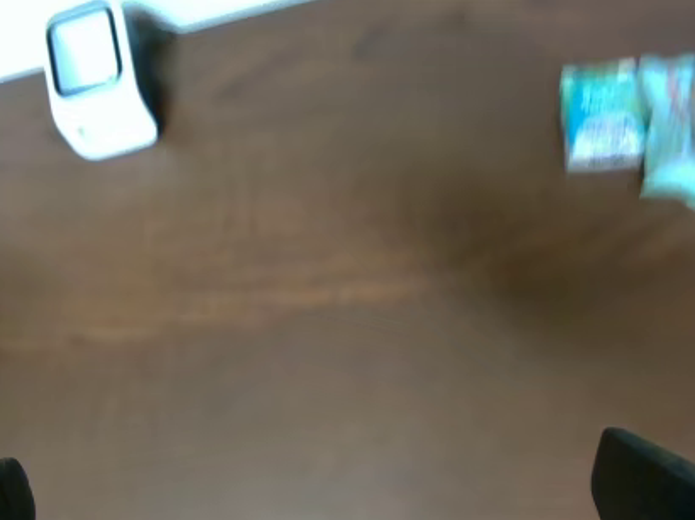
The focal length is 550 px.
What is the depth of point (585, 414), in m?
0.37
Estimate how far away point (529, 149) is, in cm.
45.3
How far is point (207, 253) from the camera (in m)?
0.49
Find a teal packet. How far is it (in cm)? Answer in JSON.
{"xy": [604, 119], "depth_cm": 41.5}
